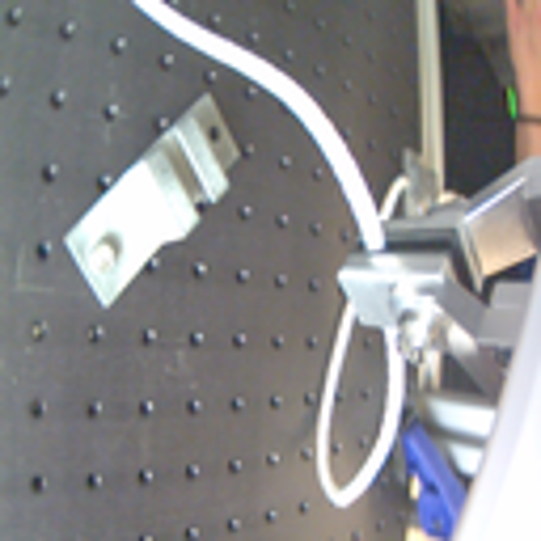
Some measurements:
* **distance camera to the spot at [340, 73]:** 277 millimeters.
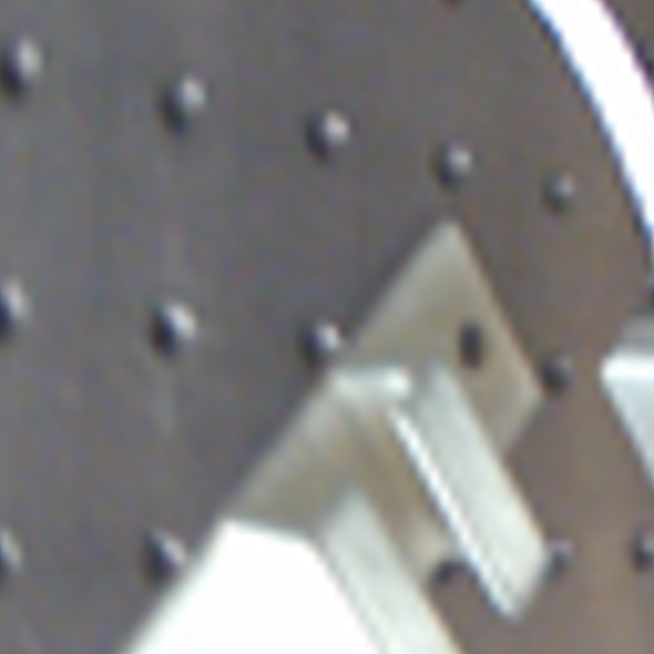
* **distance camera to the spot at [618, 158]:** 203 millimeters.
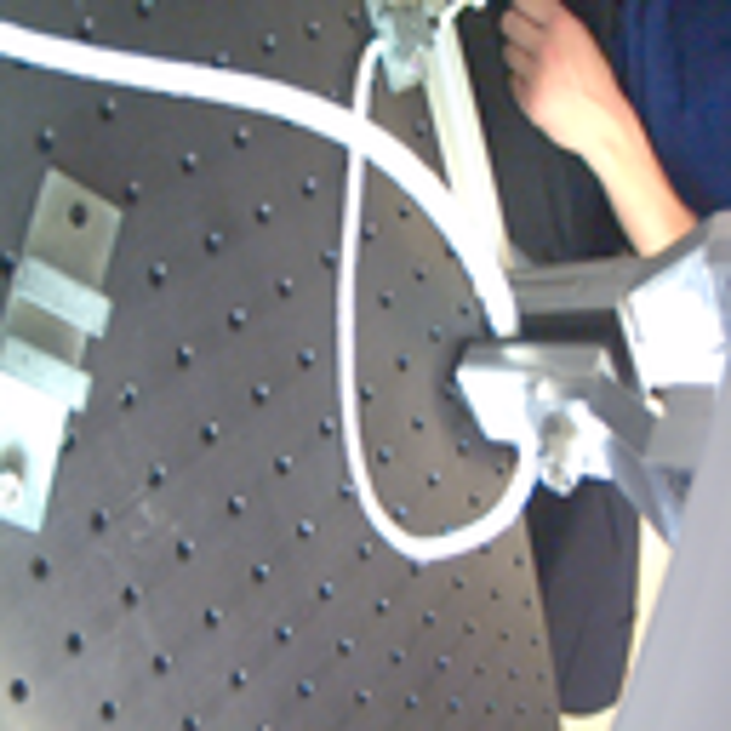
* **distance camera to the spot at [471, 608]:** 329 millimeters.
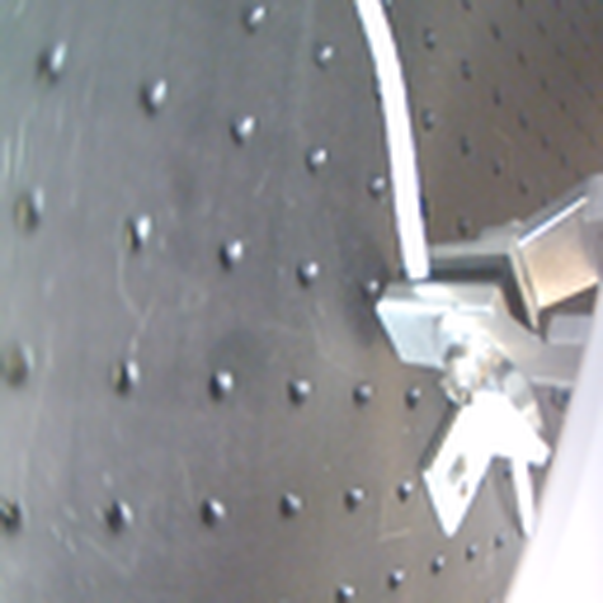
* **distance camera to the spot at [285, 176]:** 134 millimeters.
